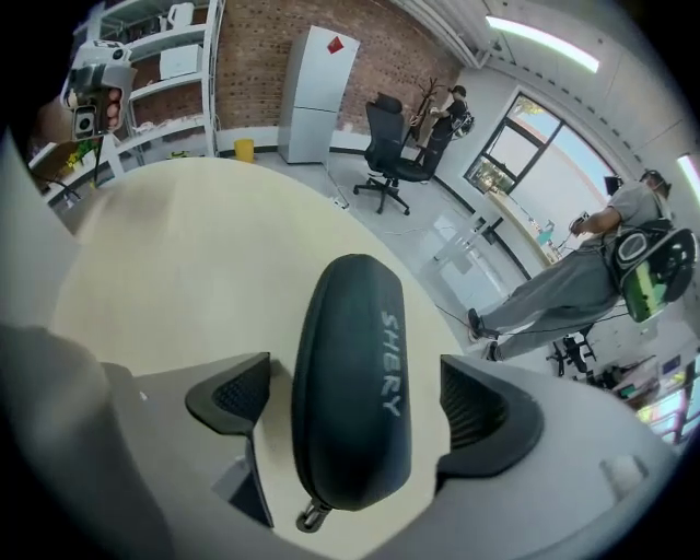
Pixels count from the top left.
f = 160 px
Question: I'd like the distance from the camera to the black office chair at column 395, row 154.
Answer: 1.34 metres

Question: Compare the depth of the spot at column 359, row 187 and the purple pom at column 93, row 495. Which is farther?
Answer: no purple pom in view

